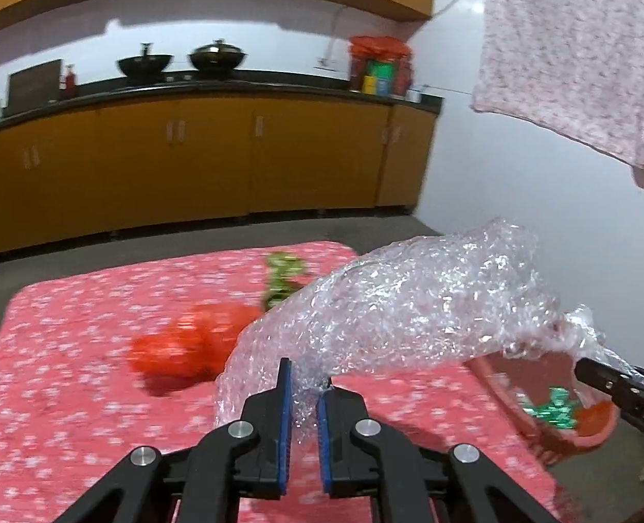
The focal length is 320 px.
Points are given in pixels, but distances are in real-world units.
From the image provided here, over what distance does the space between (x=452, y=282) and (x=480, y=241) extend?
31 millimetres

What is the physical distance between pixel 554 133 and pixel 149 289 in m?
1.634

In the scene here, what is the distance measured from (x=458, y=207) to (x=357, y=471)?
1.913 meters

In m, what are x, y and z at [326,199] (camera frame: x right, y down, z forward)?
(0.026, -0.355, 1.782)

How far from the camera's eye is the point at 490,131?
4.717 feet

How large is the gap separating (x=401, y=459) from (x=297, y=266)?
1.017 ft

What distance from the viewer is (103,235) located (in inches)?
55.08

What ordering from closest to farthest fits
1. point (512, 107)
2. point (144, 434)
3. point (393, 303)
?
point (393, 303) < point (144, 434) < point (512, 107)

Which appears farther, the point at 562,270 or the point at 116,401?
the point at 562,270

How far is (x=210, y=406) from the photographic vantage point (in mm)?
225

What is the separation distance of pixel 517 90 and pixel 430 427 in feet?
5.543

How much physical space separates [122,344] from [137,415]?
0.292 feet

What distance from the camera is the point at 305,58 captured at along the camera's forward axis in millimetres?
1790

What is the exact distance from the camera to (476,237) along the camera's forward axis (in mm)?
142

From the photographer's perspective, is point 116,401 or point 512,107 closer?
point 116,401

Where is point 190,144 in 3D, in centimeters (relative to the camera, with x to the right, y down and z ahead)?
(-60.2, -55.8, 131.8)

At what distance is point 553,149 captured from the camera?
1.123 meters

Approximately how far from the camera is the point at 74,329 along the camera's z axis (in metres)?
0.261

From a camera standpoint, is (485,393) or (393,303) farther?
(485,393)

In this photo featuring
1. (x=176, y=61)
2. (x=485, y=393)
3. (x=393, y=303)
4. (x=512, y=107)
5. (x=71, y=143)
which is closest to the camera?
(x=393, y=303)

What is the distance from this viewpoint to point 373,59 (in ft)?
5.879

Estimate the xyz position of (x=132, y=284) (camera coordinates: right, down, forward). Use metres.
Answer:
(-0.236, 0.025, 0.344)

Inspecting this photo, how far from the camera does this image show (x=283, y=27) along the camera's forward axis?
1.623 metres
